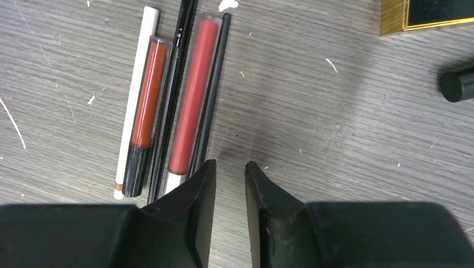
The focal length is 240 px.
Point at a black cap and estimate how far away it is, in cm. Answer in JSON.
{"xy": [456, 85], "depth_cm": 11.2}
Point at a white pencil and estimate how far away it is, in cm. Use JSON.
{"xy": [150, 12], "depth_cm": 13.4}
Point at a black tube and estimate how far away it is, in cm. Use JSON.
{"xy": [201, 149], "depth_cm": 15.4}
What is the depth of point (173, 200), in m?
0.085
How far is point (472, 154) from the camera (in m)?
0.132
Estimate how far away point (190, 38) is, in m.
0.137
